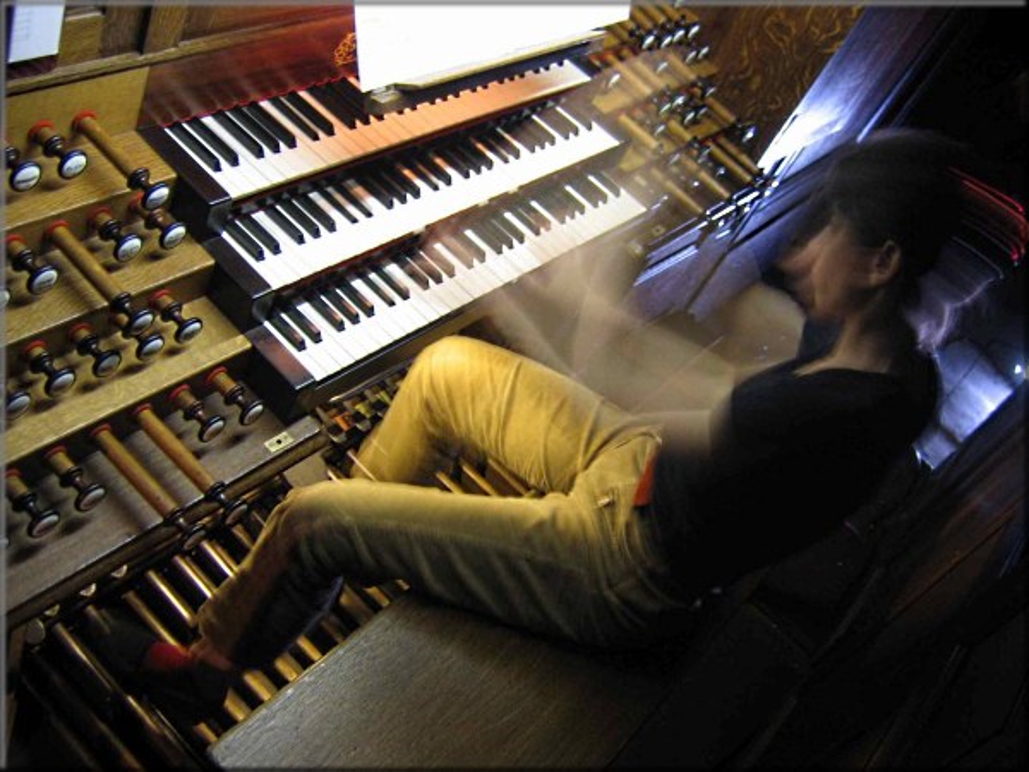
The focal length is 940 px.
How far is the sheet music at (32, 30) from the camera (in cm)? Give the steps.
Endpoints: (36, 4), (36, 59)
Real span ≈ 9.1 cm
Span in the image = 59 - 4 = 55 px
Depth = focal length * real span / span in the image = 940 * 9.1 / 55 = 155.5 cm
